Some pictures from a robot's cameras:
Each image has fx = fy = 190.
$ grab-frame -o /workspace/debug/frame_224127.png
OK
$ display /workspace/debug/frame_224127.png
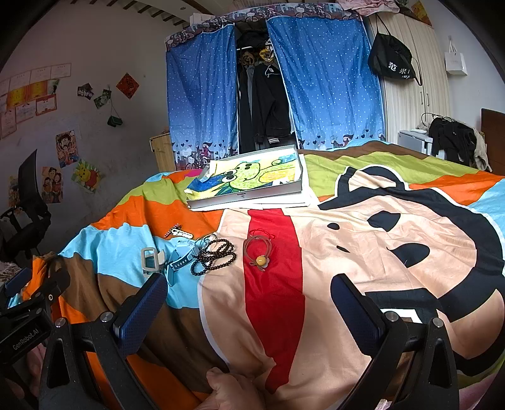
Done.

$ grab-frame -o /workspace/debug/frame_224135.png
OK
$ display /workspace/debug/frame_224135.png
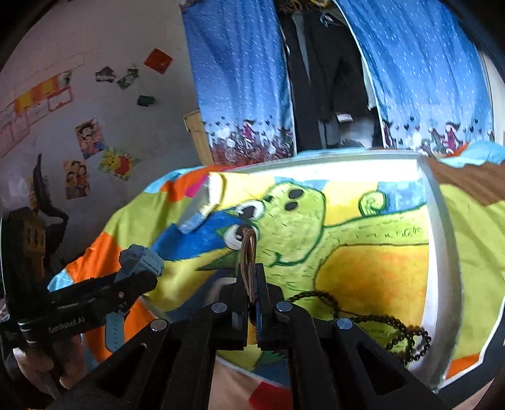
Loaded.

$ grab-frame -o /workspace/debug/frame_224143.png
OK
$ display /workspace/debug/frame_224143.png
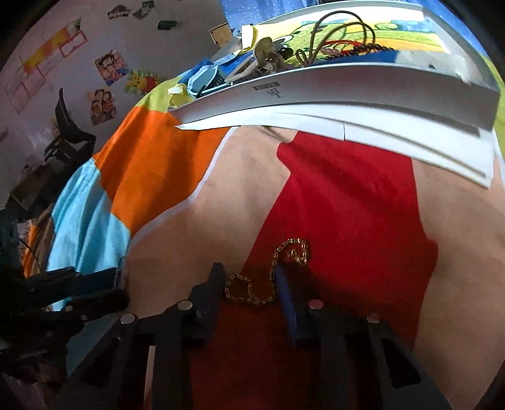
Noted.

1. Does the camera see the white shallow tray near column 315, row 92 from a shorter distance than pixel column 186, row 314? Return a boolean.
false
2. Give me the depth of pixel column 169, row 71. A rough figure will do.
approx. 1482 mm
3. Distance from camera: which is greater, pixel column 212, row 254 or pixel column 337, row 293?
pixel column 212, row 254
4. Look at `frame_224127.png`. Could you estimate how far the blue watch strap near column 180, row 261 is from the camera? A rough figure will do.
approx. 363 mm
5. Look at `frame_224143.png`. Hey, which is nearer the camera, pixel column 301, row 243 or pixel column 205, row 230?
pixel column 301, row 243
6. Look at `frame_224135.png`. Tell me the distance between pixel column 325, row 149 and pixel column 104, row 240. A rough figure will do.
approx. 1011 mm
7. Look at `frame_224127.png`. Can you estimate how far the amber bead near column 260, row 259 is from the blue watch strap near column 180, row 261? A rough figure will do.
approx. 158 mm
